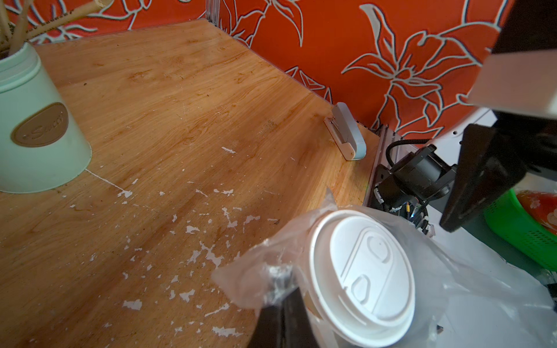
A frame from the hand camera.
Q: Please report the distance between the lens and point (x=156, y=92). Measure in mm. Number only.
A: 415
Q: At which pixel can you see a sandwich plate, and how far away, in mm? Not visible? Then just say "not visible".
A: not visible
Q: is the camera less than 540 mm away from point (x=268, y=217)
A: Yes.
